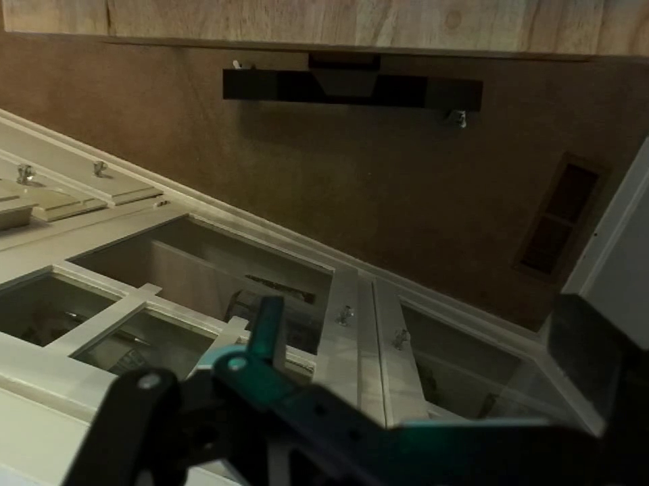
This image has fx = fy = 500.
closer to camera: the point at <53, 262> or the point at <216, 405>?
the point at <216, 405>

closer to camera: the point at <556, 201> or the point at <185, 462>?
the point at <185, 462>

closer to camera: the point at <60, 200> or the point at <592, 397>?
the point at <592, 397>

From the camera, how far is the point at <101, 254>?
78.9 cm

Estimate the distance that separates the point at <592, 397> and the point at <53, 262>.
69.4 cm

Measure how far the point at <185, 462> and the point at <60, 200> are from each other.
88.8 cm

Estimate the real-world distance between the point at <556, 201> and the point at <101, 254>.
114.2 cm

